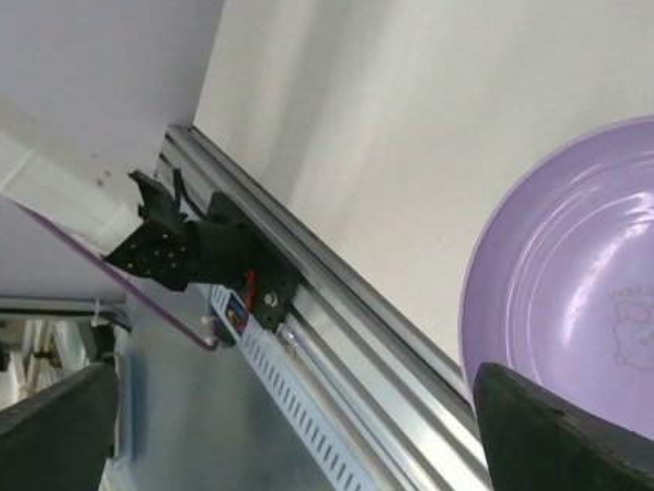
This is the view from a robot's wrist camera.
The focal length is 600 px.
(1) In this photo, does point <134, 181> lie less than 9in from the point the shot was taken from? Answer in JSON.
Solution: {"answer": false}
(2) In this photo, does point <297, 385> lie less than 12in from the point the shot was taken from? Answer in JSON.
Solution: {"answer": false}
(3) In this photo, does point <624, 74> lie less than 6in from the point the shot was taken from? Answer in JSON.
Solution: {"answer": false}
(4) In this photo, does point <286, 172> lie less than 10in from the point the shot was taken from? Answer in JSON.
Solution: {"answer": false}
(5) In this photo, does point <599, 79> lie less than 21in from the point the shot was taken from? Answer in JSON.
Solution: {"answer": true}
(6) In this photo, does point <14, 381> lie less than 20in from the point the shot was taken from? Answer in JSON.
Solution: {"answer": false}
